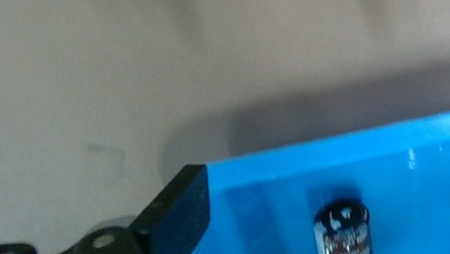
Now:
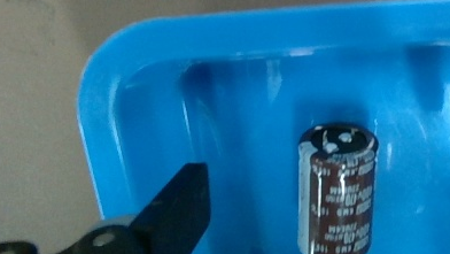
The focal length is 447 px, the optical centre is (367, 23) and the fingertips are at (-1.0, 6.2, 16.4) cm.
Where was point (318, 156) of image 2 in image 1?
[328, 235]
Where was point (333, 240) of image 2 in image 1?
out of view
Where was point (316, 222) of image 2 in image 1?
out of view
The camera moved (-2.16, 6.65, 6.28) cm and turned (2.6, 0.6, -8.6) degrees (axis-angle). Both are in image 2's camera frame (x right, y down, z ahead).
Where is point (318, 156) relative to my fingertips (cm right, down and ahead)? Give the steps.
In image 1: (328, 235)
Lens distortion: small
With the camera's turn undone = (328, 235) rotated by (-2.6, -0.6, 8.6) degrees = (289, 252)
Shift in y = 252 - 156 = 96 px
Pixels from centre = 252 - 23 = 229 px
Depth = (focal length × move down - pixels from centre × move ahead) / shift = (447 × 6.65 - 229 × 6.28) / 96 = (2972.55 - 1438.12) / 96 = 1534.43 / 96 = 16.0 cm
Right of the camera = (x - centre x) × depth / focal length = (318 - 367) × 16.0 / 447 = -1.8 cm
Down from the camera = (y - centre y) × depth / focal length = (156 - 23) × 16.0 / 447 = 4.8 cm
Offset = (right, down, depth) - fingertips = (-1.8, 4.8, 16.0) - (-1.0, 6.2, 16.4) = (-0.8, -1.4, -0.4) cm
Would closing now pinch that exact spot? maybe
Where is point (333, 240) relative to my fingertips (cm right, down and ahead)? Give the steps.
In image 1: out of view, so can't triangulate
Depth by eye ≈ 16.3 cm
Right of the camera = (x - centre x) × depth / focal length = (333 - 367) × 16.3 / 447 = -1.2 cm
Down from the camera = (y - centre y) × depth / focal length = (240 - 23) × 16.3 / 447 = 7.9 cm
Offset = (right, down, depth) - fingertips = (-1.2, 7.9, 16.3) - (-1.0, 6.2, 16.4) = (-0.2, 1.7, -0.1) cm
Would closing now pinch that exact spot? maybe
